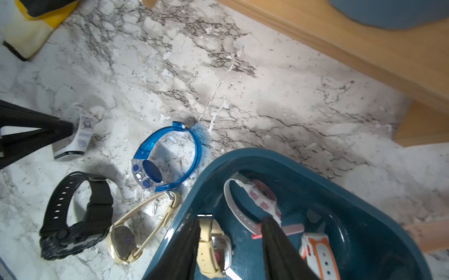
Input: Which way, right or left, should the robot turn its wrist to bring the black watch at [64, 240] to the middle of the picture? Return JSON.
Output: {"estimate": "left"}
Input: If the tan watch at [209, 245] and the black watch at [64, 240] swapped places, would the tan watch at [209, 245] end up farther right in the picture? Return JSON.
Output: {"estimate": "no"}
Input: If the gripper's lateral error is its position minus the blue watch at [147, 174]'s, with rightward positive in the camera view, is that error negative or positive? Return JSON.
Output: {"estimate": "positive"}
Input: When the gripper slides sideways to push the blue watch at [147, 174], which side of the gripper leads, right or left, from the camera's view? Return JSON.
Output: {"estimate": "left"}
